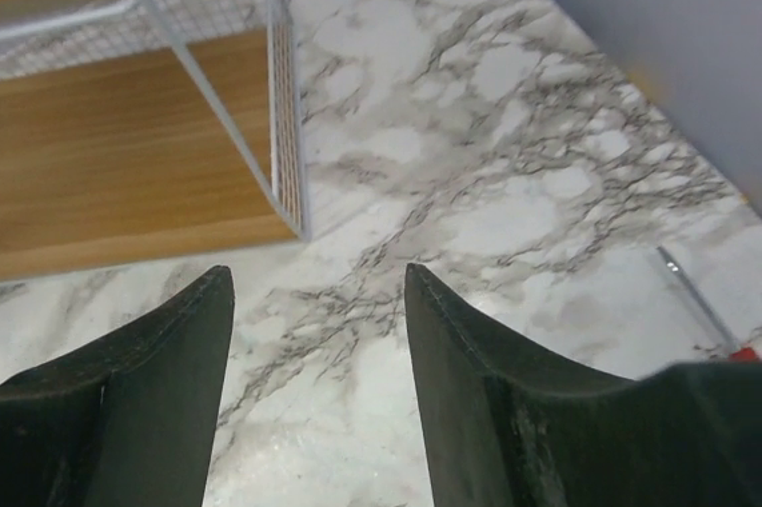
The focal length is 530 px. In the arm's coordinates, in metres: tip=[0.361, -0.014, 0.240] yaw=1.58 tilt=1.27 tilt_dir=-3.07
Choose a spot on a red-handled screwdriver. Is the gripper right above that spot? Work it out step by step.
Red-handled screwdriver: pixel (677, 270)
Going straight down, the gripper lands at: (391, 363)
Error right in the picture ≈ 0.188 m
Error up in the picture ≈ 0.052 m
Picture right, in the arm's axes = (cos(yaw), sin(yaw)) = (cos(1.58), sin(1.58)) = (-0.009, 1.000)
Picture up, in the arm's axes = (-sin(yaw), cos(yaw)) = (-1.000, -0.009)
Move = error right × picture right + error up × picture up = 0.188 × (-0.009, 1.000) + 0.052 × (-1.000, -0.009) = (-0.054, 0.188) m
New position = tip + move = (0.361, -0.014) + (-0.054, 0.188) = (0.307, 0.174) m
Distance to move = √((-0.054)² + 0.188²) = 0.196 m
Lined up (within 0.02 m)? 0.196 ≥ 0.02, so no
